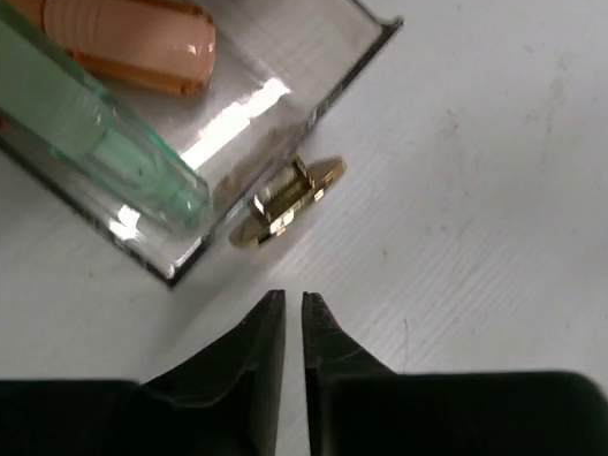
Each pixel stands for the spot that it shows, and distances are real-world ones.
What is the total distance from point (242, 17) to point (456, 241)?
0.394ft

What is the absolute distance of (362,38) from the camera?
182 millimetres

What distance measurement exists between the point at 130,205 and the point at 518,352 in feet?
0.54

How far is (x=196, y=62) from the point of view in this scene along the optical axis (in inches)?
5.72

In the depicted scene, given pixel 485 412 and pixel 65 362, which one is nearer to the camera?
pixel 485 412

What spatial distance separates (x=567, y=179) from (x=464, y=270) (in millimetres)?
66

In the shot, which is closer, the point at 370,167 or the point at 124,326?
the point at 124,326

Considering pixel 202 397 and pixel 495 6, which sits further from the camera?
pixel 495 6

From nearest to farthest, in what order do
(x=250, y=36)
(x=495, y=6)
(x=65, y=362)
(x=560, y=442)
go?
(x=560, y=442), (x=65, y=362), (x=250, y=36), (x=495, y=6)

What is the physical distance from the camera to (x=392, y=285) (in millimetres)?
175

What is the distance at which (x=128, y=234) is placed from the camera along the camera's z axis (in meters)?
0.15

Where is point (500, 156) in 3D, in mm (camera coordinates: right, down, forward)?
(84, -30, 192)

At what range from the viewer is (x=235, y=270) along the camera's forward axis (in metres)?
0.16

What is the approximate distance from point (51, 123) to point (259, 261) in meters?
0.08

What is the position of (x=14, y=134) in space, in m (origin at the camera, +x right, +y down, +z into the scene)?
(-0.094, -0.030, 0.148)

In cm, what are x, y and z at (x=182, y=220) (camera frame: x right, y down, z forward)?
(-4.3, -0.2, 15.9)

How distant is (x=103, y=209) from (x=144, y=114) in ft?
0.12

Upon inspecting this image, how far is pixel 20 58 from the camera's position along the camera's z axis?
128 mm

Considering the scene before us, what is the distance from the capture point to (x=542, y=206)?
19.5 centimetres

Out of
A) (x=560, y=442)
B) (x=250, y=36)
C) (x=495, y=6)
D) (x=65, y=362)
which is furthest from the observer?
(x=495, y=6)

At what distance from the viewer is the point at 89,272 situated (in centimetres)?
15.1

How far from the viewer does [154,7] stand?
14.3cm

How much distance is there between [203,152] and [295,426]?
0.10 meters
